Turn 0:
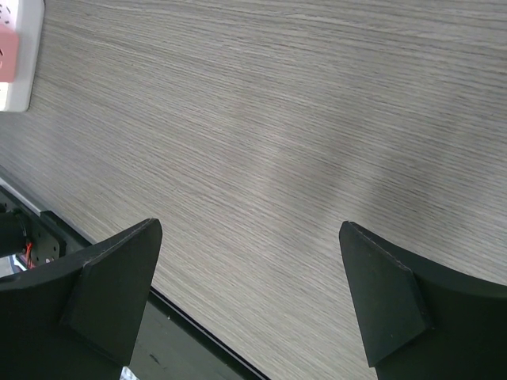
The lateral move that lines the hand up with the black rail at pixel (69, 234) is 0.241 meters left.
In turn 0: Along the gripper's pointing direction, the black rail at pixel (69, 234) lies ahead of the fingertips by 0.131 meters.
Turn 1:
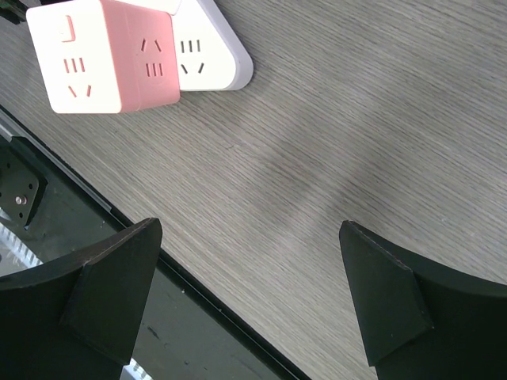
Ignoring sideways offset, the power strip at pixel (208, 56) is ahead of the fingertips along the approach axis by 0.120 meters.
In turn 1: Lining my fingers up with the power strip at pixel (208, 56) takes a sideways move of 0.029 meters left.
